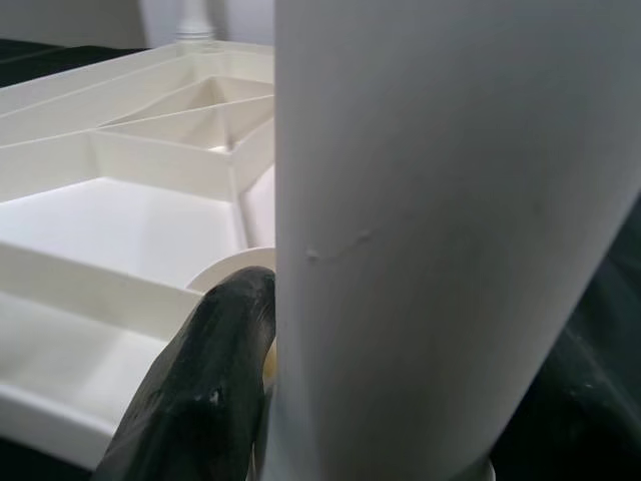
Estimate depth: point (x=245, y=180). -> 28.7 centimeters
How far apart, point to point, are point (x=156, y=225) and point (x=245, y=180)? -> 6.9 centimeters
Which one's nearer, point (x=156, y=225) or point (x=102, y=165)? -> Point (x=156, y=225)
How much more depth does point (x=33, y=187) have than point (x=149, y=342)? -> 8.9 centimeters
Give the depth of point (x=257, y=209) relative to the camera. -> 25.9 centimeters
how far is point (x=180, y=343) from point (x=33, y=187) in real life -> 26.9 centimeters
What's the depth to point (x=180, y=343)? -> 6.3 centimeters
